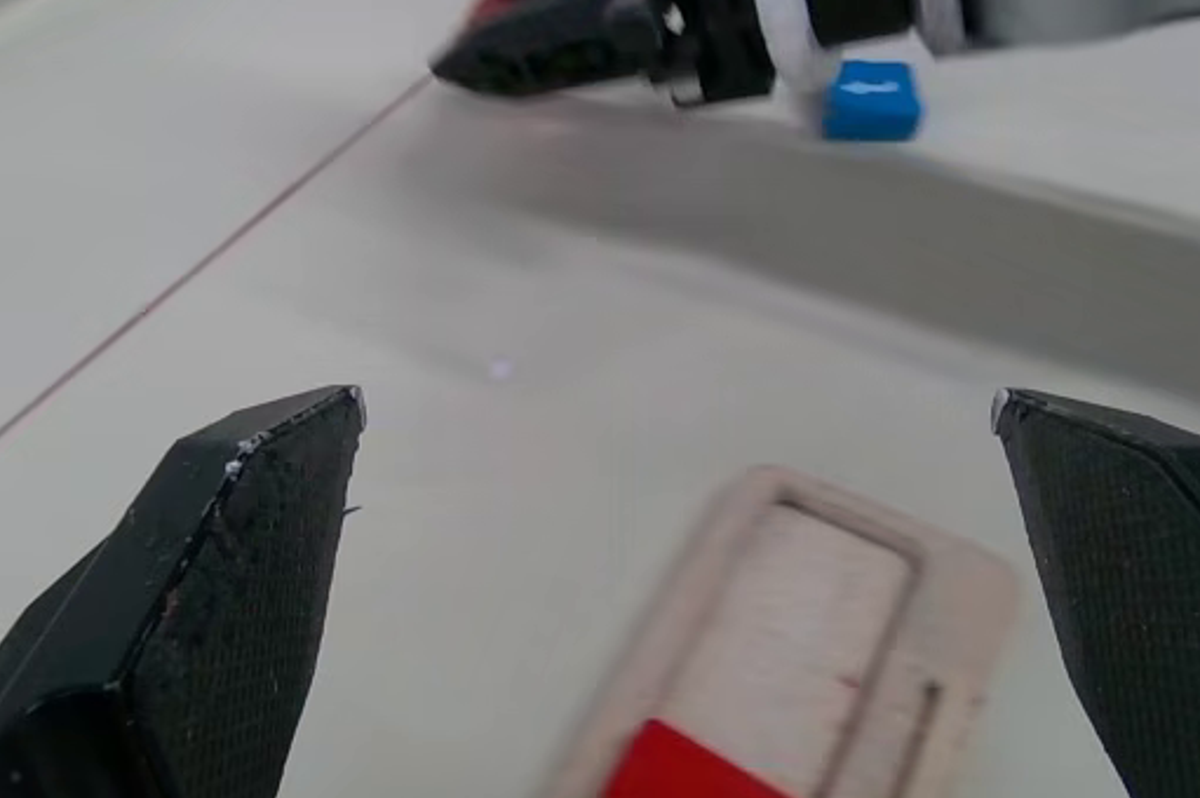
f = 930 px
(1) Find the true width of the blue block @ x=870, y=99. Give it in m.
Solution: 0.028 m
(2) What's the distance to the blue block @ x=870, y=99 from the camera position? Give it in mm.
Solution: 268 mm
